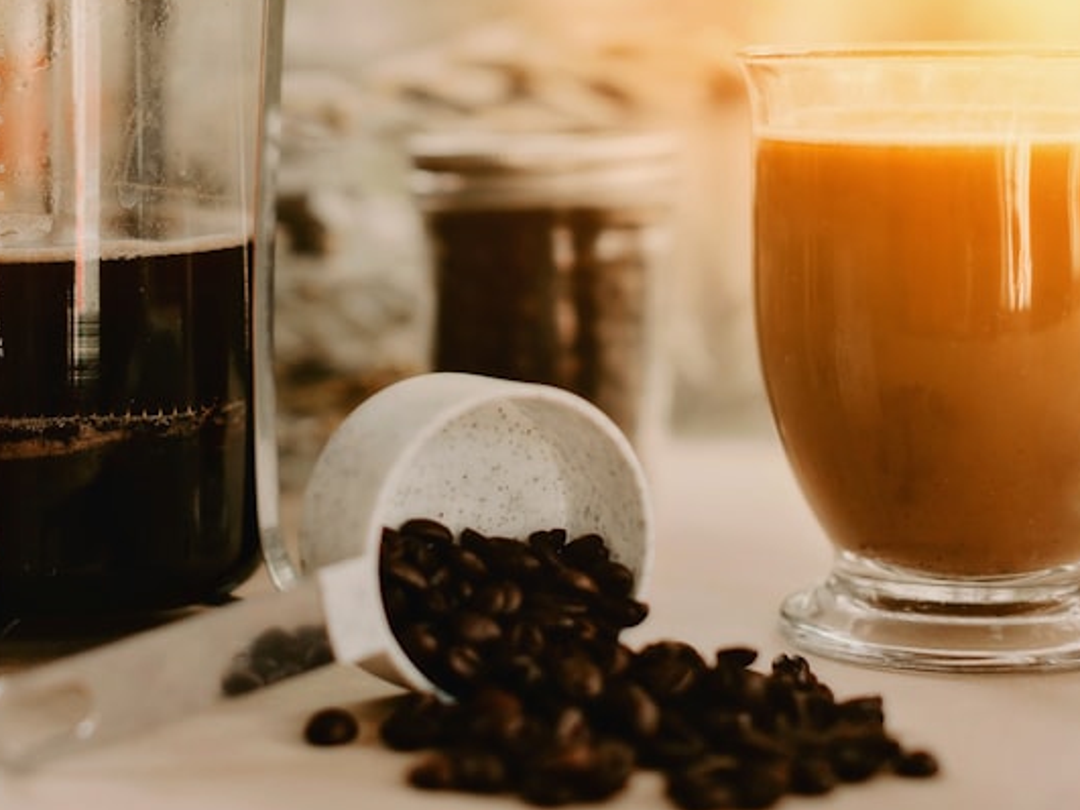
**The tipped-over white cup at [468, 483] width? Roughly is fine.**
~67 mm

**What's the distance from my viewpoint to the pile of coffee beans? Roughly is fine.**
~582 mm

